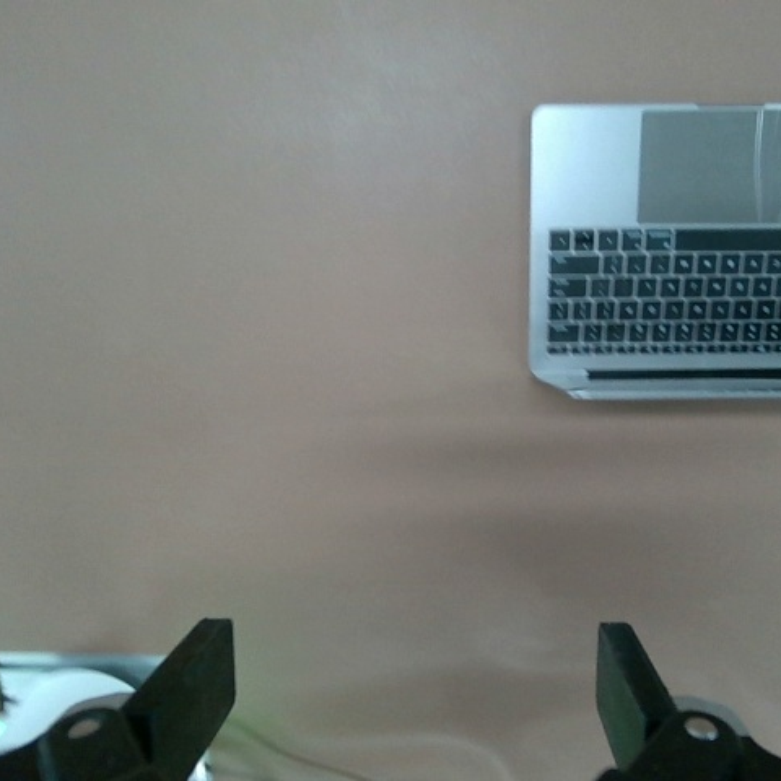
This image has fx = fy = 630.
### Tool tip moves 30 inches along its heading. Still short of the laptop afterwards? Reply YES or NO.
NO

### How much up-down offset separates the laptop from the TCP's approach line in the tool frame? No need to be exact.
About 6 inches up.

### distance left right from fingers to the laptop? No need to be exact.
Estimate: 9 inches right.

